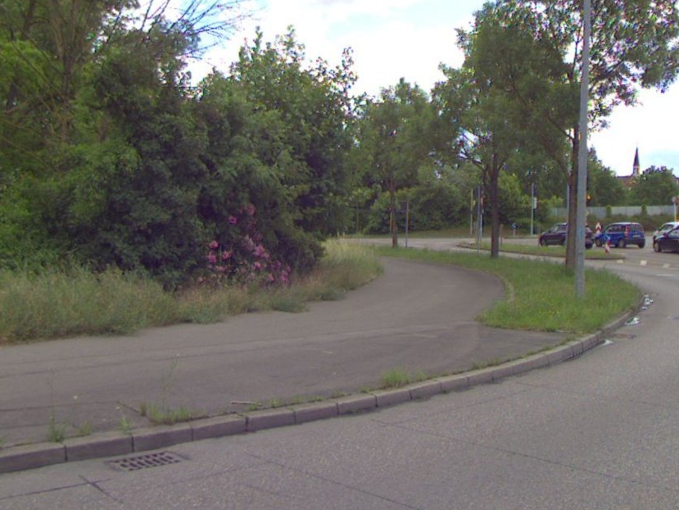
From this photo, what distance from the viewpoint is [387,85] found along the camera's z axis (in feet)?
147

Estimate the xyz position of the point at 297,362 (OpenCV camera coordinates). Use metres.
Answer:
(-0.44, 1.07, 8.37)

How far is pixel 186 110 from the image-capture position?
14.2 meters

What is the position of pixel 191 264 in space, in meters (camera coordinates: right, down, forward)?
(-2.66, 0.16, 14.32)

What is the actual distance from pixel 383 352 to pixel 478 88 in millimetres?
23206

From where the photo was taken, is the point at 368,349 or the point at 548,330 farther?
the point at 548,330

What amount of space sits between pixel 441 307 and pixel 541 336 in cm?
324

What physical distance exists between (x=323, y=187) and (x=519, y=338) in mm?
7612

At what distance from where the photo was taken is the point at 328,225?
18.6m

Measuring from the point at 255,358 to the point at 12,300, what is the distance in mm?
3245

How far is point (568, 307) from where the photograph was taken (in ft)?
47.0

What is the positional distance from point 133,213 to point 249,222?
116 inches

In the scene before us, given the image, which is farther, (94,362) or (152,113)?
(152,113)

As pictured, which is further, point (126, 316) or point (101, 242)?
point (101, 242)

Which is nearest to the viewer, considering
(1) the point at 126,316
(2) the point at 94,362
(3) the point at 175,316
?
(2) the point at 94,362

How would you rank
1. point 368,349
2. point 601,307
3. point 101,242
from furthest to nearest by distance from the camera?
point 601,307 → point 101,242 → point 368,349

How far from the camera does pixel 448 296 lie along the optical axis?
16032 mm

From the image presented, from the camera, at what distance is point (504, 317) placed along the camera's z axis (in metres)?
12.7

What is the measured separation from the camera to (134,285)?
37.9ft

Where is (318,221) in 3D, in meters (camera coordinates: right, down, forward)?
(-0.49, -0.73, 18.15)

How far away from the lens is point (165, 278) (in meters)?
13.7

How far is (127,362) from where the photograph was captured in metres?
8.00

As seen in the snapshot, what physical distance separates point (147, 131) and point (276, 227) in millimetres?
4317
